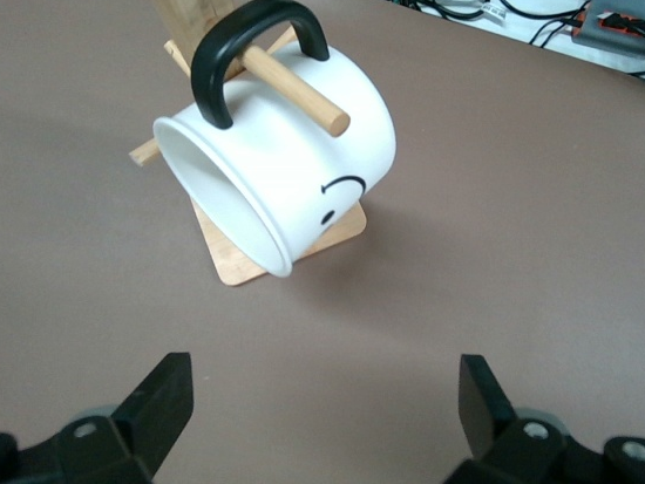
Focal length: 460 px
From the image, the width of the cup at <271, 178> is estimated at 3.9 inches.
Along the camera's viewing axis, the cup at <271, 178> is 7.4 inches out.
